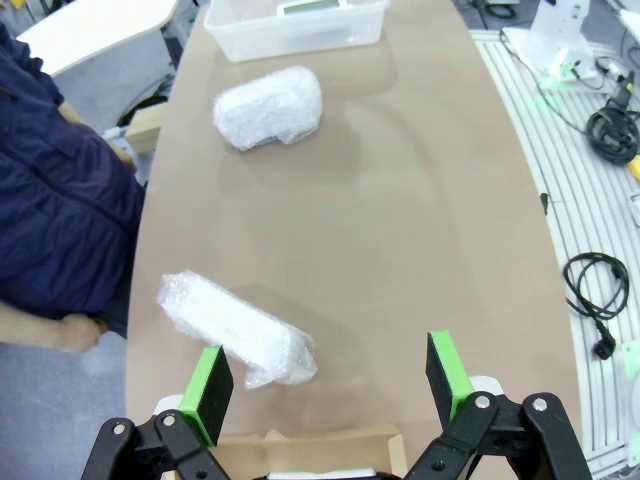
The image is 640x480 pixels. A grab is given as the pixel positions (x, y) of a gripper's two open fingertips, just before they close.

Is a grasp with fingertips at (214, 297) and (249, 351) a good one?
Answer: No

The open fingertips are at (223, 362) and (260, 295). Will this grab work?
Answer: Yes

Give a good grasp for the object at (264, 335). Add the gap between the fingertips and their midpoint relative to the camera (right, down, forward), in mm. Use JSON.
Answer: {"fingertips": [[217, 355], [250, 294]], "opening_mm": 79, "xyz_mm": [-99, 88, 390]}

